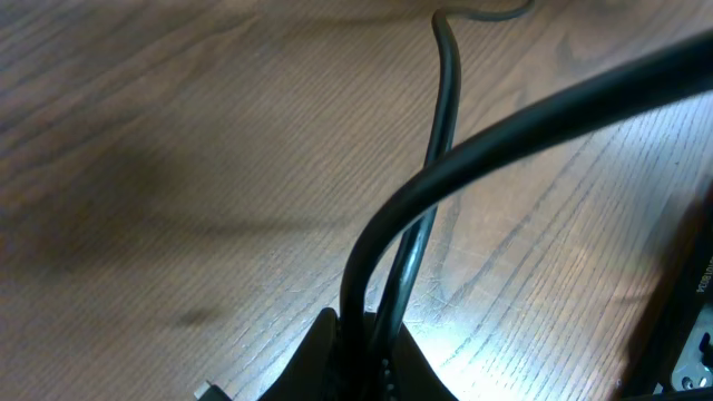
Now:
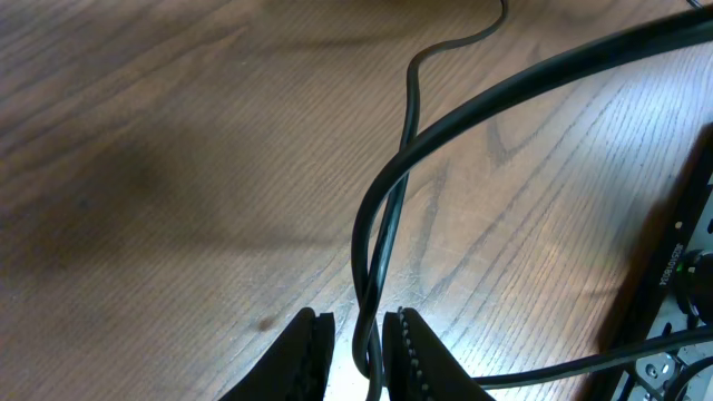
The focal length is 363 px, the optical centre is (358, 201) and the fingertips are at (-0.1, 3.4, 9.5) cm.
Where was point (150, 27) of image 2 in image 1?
[159, 15]
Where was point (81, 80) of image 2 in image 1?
[88, 72]
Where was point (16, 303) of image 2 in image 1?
[20, 307]
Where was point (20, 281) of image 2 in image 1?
[24, 284]
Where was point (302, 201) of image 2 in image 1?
[318, 200]
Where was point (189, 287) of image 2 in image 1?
[200, 292]
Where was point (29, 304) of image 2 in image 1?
[34, 308]
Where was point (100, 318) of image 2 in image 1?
[108, 322]
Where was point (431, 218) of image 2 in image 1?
[453, 219]
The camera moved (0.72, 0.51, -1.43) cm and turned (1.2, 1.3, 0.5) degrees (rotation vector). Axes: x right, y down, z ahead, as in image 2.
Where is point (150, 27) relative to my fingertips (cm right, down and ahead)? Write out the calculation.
In image 1: (159, 15)
Lens distortion: small
Corrected for the turn = (159, 15) rotated by (-1.2, -1.3, -0.5) degrees = (149, 24)
Parallax in y = 24 − 27 = -3 px, too small to triangulate
Depth ≈ 24.6 cm
Right of the camera ≈ -14.3 cm
Down from the camera ≈ -11.9 cm
From the fingertips = (right, down, depth) − fingertips = (-14.3, -11.9, 24.6) − (-0.1, 3.4, 9.5) = (-14.2, -15.3, 15.1) cm
Would the fingertips close on that exact spot? no
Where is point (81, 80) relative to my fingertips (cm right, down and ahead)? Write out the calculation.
In image 1: (88, 72)
Lens distortion: small
Corrected for the turn = (88, 72) rotated by (-1.2, -1.3, -0.5) degrees = (76, 81)
Parallax in x = 76 − 81 = -5 px, too small to triangulate
Depth ≈ 22.9 cm
Right of the camera ≈ -17.7 cm
Down from the camera ≈ -7.7 cm
From the fingertips = (right, down, depth) − fingertips = (-17.7, -7.7, 22.9) − (-0.1, 3.4, 9.5) = (-17.6, -11.1, 13.4) cm
Would the fingertips close on that exact spot? no
